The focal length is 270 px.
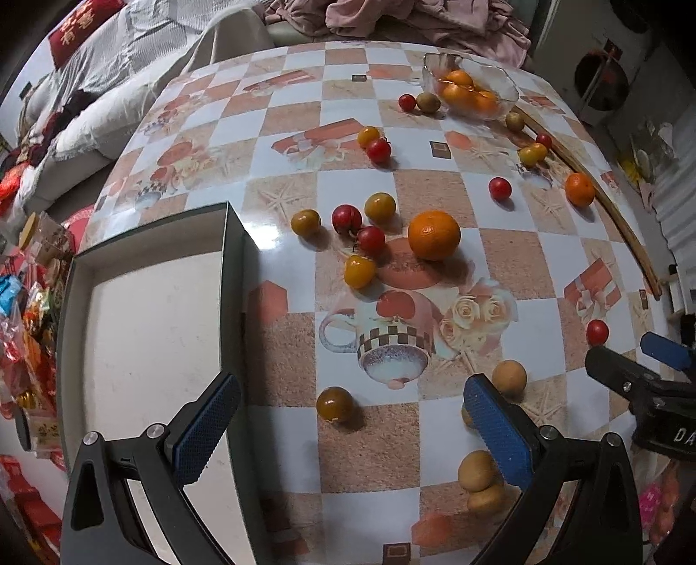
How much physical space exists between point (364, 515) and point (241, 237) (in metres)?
0.222

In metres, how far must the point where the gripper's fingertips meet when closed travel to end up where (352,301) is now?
0.060

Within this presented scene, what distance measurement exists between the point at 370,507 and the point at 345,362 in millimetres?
105

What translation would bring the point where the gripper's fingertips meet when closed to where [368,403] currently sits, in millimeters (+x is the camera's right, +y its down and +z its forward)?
(11, 33, 31)

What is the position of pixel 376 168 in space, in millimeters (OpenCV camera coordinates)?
(23, -114, 219)

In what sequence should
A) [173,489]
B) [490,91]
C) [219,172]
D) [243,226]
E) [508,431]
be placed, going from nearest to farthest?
[173,489] < [508,431] < [243,226] < [219,172] < [490,91]

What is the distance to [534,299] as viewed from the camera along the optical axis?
7.06 inches

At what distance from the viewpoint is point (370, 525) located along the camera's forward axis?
0.133 meters

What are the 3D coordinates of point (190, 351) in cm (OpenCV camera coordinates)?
(-11.6, 4.0, 16.8)

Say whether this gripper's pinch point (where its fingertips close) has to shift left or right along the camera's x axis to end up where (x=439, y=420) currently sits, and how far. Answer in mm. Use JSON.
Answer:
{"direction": "right", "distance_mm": 58}

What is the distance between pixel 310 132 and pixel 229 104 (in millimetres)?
156

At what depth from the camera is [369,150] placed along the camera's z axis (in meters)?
0.208

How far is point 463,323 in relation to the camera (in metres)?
0.176

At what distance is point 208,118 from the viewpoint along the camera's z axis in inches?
10.23

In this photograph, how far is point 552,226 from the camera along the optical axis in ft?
0.659

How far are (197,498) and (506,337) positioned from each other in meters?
0.258

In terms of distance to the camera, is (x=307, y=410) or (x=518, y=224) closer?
(x=307, y=410)

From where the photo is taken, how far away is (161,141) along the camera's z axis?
0.255 m

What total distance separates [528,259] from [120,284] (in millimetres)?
371

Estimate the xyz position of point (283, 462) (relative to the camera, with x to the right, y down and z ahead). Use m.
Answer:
(-0.045, 0.110, 0.149)

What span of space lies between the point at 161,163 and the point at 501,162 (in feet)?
1.286

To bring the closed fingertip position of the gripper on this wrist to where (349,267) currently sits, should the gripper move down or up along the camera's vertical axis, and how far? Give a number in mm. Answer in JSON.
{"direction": "up", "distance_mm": 53}

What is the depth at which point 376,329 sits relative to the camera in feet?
0.578

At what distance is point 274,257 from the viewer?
7.62 inches

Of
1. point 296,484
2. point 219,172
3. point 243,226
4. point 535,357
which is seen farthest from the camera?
point 219,172

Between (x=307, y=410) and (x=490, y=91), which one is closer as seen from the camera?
(x=307, y=410)

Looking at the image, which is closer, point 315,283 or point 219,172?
point 315,283
